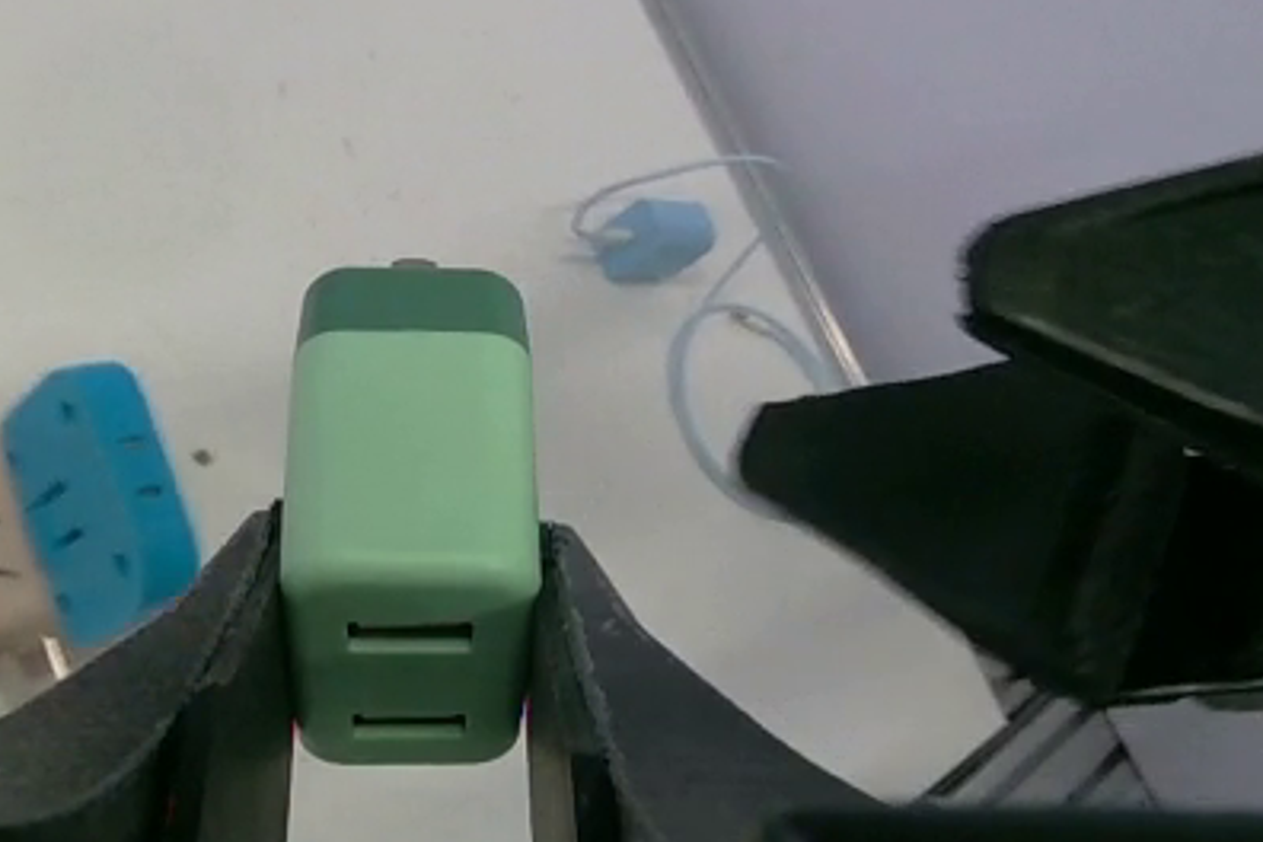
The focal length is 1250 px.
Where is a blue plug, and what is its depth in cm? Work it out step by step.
Pixel: (655, 234)
Edges: (594, 240), (712, 240)
Size in the image = 712 - 594 = 118 px
True size ≈ 5.7 cm
Distance = focal length · true size / size in the image = 1250 · 5.7 / 118 = 60.4 cm
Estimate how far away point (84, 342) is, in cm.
43.6
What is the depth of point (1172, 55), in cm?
62.0
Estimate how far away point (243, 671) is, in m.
0.101
